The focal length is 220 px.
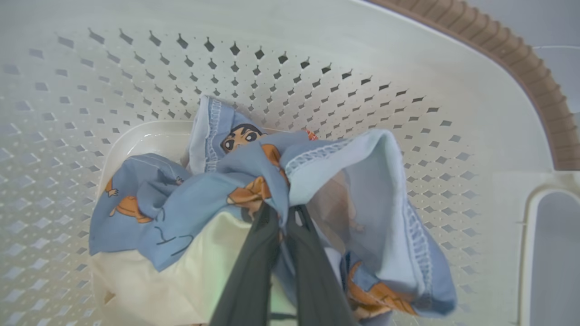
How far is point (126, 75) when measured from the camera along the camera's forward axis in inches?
4.59

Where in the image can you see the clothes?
(254, 180)

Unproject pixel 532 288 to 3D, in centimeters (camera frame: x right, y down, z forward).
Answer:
(12.7, 6.9, 10.8)

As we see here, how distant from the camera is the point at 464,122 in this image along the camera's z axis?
0.130m

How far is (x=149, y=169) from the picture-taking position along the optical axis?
0.151 meters

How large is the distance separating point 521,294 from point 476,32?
0.442 ft

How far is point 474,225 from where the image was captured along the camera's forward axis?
0.138 meters

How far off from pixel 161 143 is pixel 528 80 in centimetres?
22.5

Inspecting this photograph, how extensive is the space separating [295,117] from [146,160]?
0.112m

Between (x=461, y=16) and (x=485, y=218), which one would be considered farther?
(x=485, y=218)

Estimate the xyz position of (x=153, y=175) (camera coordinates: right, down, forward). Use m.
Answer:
(-0.093, 0.012, 0.150)

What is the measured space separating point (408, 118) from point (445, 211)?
7.1 centimetres

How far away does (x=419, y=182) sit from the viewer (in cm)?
17.2

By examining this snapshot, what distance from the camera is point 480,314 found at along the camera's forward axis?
0.126 m

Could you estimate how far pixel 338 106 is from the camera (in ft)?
0.506

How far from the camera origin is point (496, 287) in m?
0.122

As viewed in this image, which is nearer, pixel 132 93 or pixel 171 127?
pixel 132 93
